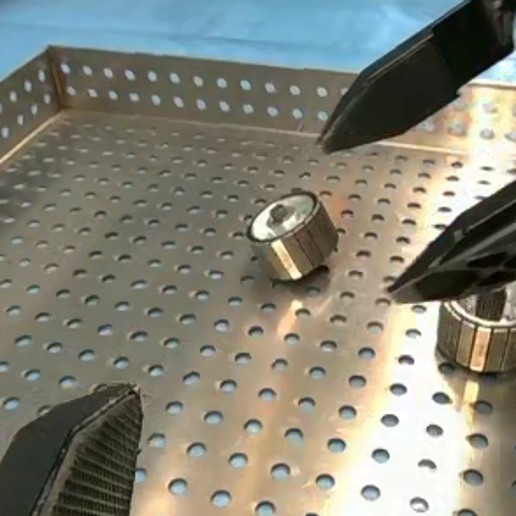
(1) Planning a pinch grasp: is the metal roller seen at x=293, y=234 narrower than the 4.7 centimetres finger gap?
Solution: Yes
